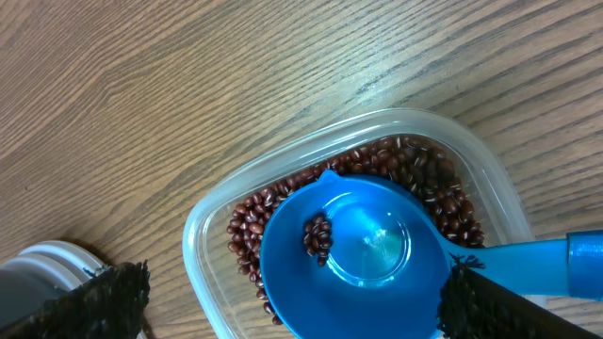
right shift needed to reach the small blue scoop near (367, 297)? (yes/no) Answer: Yes.
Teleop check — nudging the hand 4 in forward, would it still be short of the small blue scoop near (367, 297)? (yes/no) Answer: No.
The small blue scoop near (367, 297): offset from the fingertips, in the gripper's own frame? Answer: 1.5 in right, then 2.6 in down, then 2.1 in forward.
